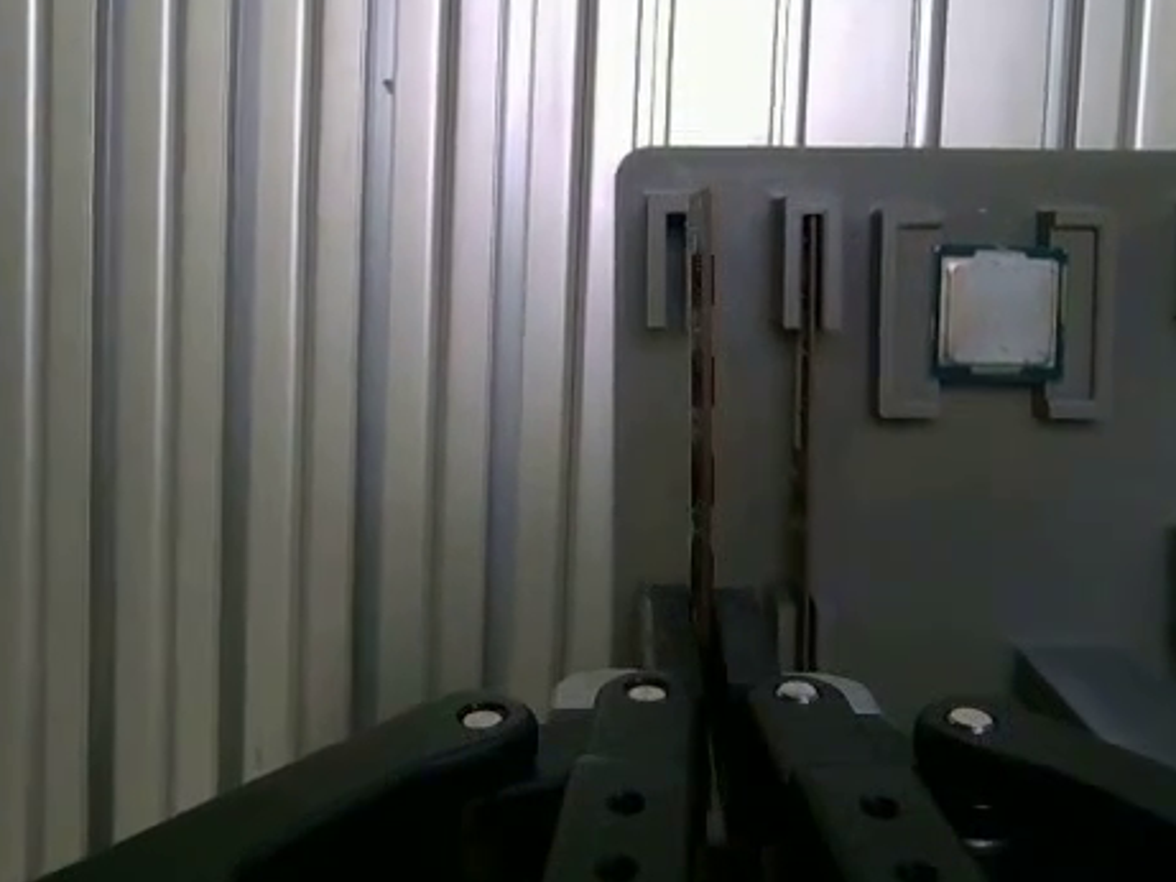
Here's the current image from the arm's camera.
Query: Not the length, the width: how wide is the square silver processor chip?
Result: around 3.4 centimetres
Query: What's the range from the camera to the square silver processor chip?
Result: around 27.2 centimetres
